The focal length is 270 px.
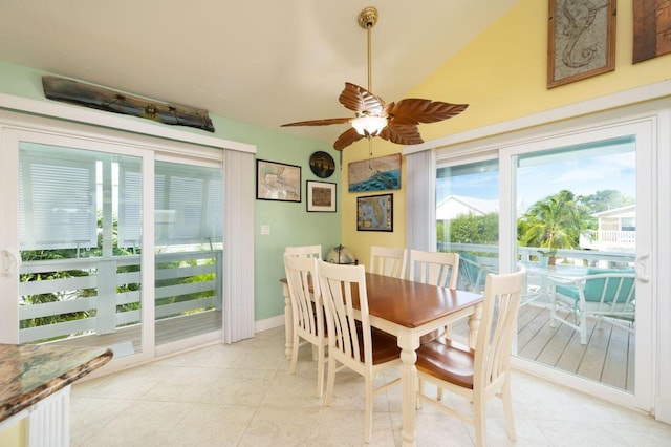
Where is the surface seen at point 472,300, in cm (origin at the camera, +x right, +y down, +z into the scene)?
(89, 50, 173)

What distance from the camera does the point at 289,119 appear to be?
10.2ft

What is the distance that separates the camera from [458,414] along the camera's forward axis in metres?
1.38

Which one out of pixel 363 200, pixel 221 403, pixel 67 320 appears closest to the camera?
pixel 221 403

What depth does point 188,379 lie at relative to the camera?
7.16 feet

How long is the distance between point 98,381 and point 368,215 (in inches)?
119

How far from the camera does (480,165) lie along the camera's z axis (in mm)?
2623

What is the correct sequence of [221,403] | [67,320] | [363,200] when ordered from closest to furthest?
1. [221,403]
2. [67,320]
3. [363,200]

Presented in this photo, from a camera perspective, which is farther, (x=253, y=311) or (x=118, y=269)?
(x=253, y=311)

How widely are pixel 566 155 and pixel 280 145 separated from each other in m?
2.82

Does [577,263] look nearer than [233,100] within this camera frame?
Yes

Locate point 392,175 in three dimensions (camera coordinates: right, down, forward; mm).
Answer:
(685, -572, 3191)

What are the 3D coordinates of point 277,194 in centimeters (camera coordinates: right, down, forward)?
(-71, -35, 327)

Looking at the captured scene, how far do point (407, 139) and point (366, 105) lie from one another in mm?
503

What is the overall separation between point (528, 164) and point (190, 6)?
9.37ft

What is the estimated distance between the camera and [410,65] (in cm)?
267

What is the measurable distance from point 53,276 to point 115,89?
1.62 m

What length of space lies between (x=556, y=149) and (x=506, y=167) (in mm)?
350

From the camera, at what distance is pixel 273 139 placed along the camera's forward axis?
10.6ft

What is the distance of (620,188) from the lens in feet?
6.21

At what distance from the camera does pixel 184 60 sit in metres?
2.15

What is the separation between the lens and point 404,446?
56.4 inches
